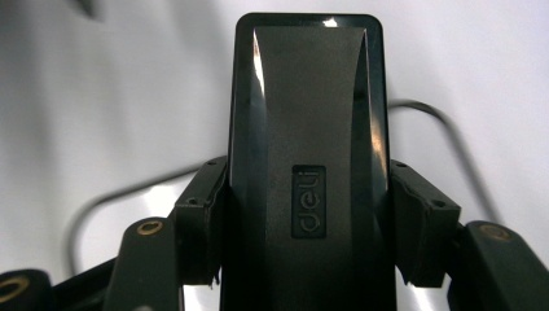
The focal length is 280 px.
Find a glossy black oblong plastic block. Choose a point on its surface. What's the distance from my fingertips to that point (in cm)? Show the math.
Where the fingertips would meet: at (296, 171), depth ≈ 11.2 cm
Glossy black oblong plastic block: at (310, 262), depth ≈ 7.0 cm
Ahead = object depth - fingertip depth = 7.0 - 11.2 = -4.2 cm
Right of the fingertips ≈ 0.0 cm
Down from the fingertips ≈ 2.0 cm
Straight-line distance = √(ahead² + right² + down²) = √((-4.2)² + 0.0² + 2.0²) = 4.7 cm
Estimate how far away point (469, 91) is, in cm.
12.6
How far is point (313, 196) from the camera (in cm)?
7.4
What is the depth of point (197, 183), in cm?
7.3
